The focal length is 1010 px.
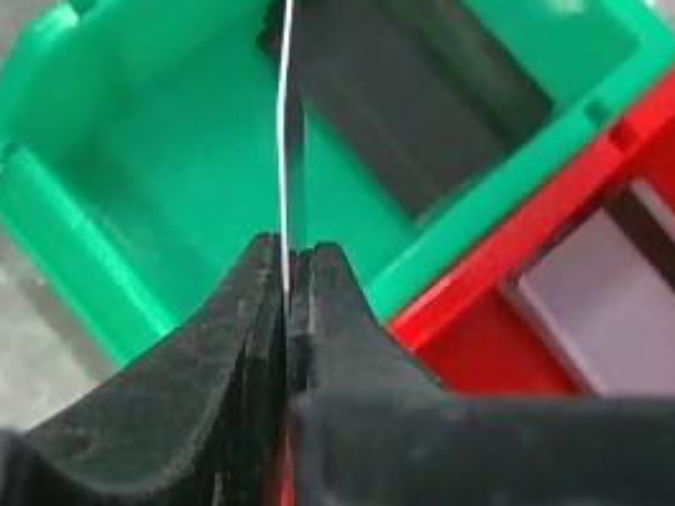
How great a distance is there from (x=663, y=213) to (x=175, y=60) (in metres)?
0.171

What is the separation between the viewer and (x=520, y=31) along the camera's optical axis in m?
0.334

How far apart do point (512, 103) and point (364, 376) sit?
26.8 centimetres

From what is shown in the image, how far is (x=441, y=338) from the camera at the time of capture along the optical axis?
338 mm

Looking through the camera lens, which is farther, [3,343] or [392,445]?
[3,343]

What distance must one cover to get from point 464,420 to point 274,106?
0.315 metres

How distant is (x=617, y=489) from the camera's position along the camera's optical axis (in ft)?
0.115

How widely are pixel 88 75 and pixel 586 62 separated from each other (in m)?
0.154

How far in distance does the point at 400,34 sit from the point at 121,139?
0.103 metres

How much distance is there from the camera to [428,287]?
26.4 centimetres

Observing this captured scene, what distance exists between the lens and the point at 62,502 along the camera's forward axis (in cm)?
4.3

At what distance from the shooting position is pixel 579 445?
0.036 metres

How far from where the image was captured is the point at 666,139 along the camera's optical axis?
305mm

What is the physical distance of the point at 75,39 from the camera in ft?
0.878

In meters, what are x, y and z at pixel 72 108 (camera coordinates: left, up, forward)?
(0.081, 0.044, 0.305)

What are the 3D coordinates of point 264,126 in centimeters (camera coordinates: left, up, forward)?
(2.5, 4.4, 34.5)

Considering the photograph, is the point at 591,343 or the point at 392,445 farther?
the point at 591,343

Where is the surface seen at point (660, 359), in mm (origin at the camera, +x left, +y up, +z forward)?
(-104, -34, 328)

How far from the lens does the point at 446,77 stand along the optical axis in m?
0.346

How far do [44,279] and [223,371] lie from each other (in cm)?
24.7
